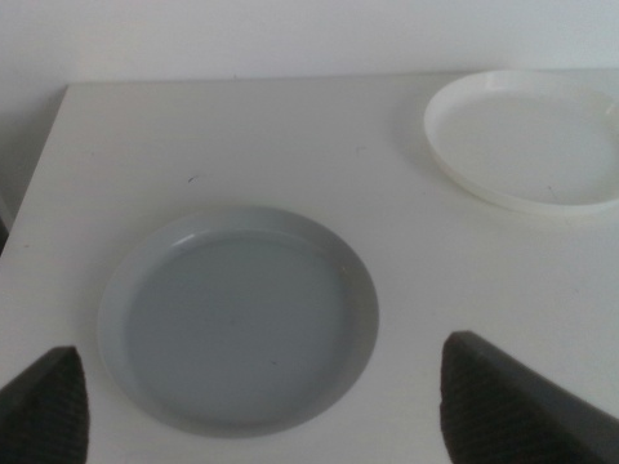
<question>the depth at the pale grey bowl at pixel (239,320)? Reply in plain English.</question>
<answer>The pale grey bowl at pixel (239,320) appears at a camera distance of 41.1 cm.</answer>
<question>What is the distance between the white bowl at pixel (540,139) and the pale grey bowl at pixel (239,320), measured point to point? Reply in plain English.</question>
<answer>The vector from the white bowl at pixel (540,139) to the pale grey bowl at pixel (239,320) has a length of 33.2 cm.</answer>
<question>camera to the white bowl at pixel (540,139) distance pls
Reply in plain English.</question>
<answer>Seen from the camera, the white bowl at pixel (540,139) lies at a depth of 53.3 cm.</answer>
